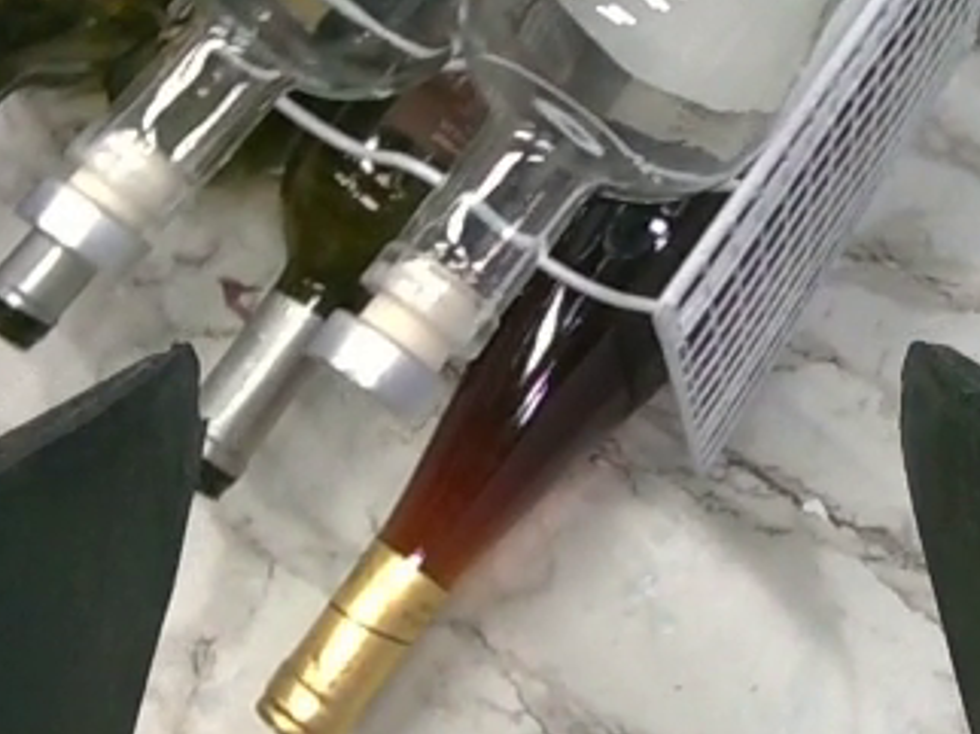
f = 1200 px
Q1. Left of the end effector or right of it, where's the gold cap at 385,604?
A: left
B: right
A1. A

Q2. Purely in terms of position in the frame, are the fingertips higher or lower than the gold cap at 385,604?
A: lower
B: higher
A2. B

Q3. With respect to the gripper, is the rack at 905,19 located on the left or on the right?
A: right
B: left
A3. A

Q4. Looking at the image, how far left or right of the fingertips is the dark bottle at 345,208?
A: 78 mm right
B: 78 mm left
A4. B

